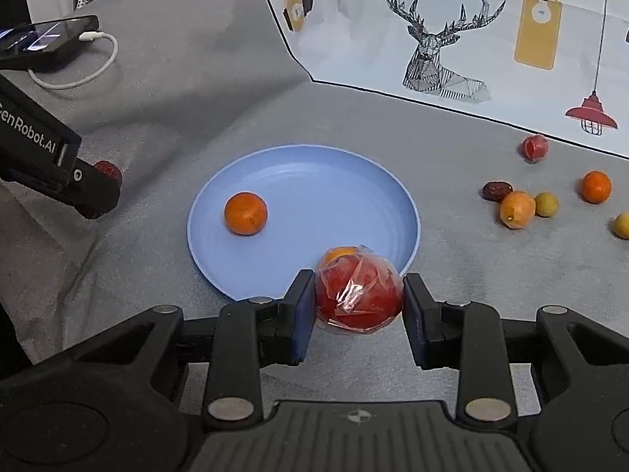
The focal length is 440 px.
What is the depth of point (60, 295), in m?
0.273
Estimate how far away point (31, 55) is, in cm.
27.2
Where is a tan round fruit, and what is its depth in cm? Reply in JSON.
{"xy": [518, 207], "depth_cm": 40.1}
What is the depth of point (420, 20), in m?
0.634
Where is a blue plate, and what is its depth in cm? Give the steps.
Location: (324, 196)
Edges: (187, 239), (410, 196)
Apparent size = √((410 - 187)² + (239 - 196)²) = 227 px
Physical size ≈ 20.1 cm
Depth = focal length × physical size / apparent size = 440 × 20.1 / 227 = 39.0 cm
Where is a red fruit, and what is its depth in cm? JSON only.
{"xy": [359, 291], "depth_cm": 13.1}
